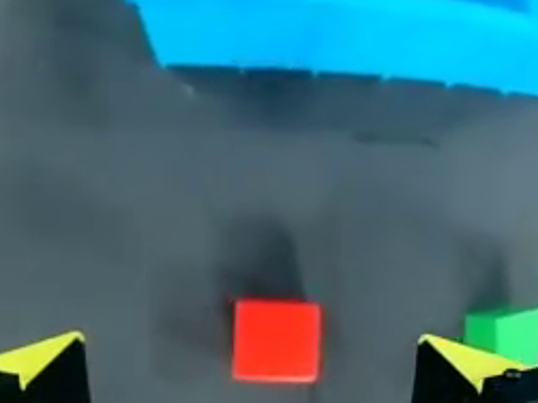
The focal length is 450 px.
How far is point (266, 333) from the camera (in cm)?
15.4
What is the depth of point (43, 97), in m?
0.199
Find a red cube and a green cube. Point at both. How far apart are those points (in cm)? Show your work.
Red cube: at (277, 337), depth ≈ 15.4 cm
Green cube: at (515, 335), depth ≈ 15.8 cm
Gap in the image plane ≈ 10.2 cm
Depth gap = 15.8 − 15.4 = 0.4 cm
Straight-line distance = √(gap in the image plane² + depth gap²) = √(10.2² + 0.4²) = 10.2 cm
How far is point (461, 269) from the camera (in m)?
0.192
